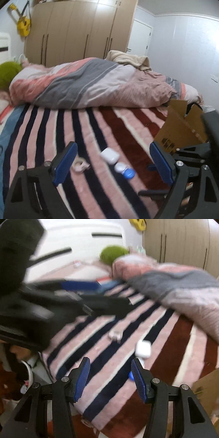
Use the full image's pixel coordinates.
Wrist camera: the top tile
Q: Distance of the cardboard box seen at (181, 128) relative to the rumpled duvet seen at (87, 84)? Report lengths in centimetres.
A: 42 centimetres.
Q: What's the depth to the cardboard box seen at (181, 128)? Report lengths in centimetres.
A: 22 centimetres.
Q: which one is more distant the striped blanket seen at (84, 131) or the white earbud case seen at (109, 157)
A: The striped blanket.
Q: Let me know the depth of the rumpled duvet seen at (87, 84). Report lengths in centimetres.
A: 47 centimetres.
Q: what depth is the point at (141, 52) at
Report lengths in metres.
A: 2.64 metres.
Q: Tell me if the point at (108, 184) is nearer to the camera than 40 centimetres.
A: Yes.
